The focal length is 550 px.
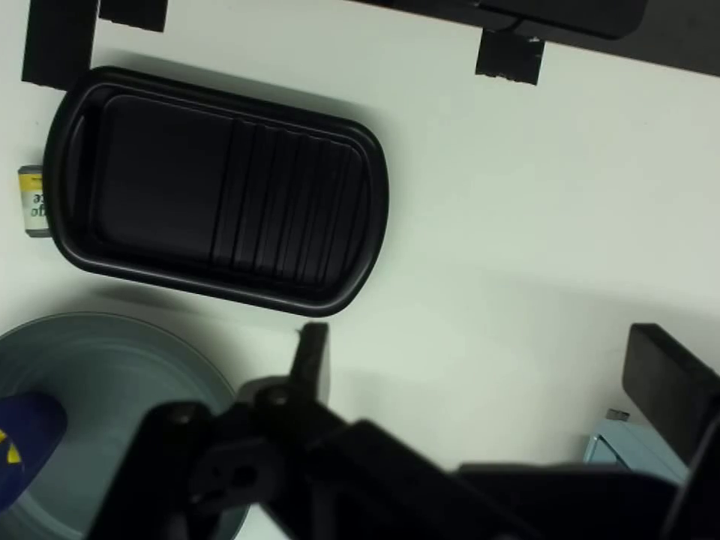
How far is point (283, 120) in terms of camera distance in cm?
41.2

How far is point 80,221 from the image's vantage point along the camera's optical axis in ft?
1.427

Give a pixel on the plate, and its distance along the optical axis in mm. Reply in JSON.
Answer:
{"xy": [119, 376], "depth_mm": 463}

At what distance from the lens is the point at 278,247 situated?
1.466 ft

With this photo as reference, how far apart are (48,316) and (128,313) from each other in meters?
0.058

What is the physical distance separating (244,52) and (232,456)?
0.381m

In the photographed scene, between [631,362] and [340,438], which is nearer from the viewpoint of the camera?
[340,438]

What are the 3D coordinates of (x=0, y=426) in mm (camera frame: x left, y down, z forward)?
(250, 109, 387)

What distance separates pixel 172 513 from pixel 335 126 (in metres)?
0.357

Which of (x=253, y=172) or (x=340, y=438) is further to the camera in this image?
(x=253, y=172)

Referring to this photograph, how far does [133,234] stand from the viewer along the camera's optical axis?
447 millimetres

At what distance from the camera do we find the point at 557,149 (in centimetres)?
43.7

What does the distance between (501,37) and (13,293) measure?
1.448ft

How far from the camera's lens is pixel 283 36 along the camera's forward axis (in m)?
0.424

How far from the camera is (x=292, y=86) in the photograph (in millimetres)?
430

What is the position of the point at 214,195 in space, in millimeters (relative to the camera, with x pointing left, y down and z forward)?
(116, -59, 440)

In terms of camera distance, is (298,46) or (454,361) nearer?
(298,46)

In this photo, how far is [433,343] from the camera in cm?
46.6
